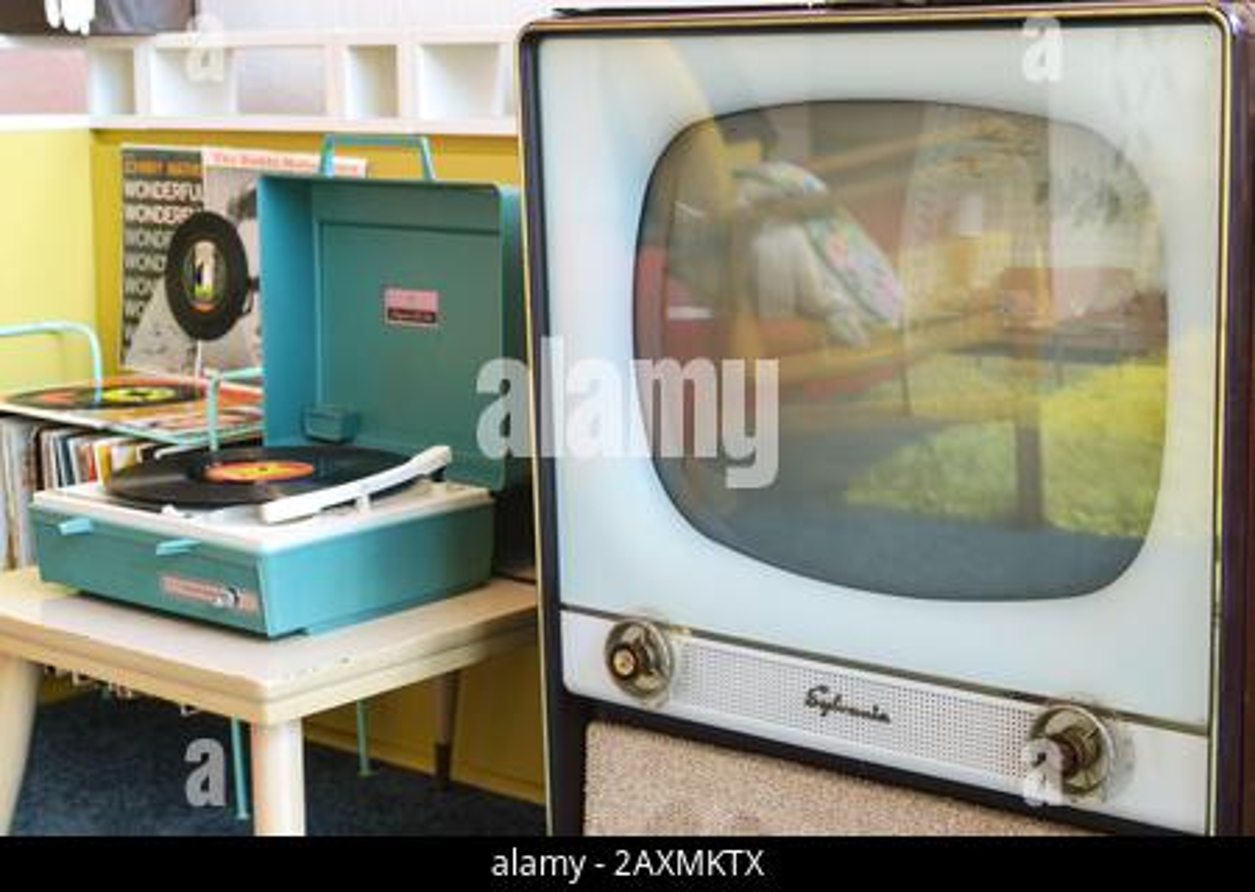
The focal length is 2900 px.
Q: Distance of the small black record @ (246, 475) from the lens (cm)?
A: About 292.6 centimeters
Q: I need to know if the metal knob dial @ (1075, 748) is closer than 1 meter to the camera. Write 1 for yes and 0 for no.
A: 0
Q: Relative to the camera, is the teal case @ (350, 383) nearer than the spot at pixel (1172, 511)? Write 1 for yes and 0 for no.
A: 0
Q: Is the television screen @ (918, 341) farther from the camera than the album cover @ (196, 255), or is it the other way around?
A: The album cover
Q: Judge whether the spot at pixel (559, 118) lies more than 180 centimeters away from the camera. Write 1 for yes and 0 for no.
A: 1
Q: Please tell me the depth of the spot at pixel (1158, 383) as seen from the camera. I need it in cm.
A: About 233.1 centimeters
